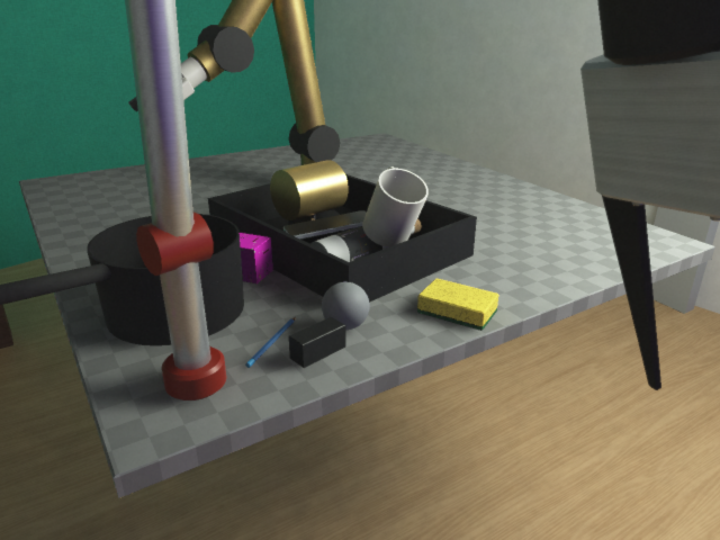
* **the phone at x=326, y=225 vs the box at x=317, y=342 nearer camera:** The box.
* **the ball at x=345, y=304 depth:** 76.7 cm.
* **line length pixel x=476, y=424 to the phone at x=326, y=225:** 123.8 cm.
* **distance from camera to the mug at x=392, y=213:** 90.6 cm.
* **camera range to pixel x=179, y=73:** 52.9 cm.
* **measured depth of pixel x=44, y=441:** 191.2 cm.
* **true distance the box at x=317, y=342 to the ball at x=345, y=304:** 7.1 cm.
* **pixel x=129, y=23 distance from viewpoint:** 49.6 cm.
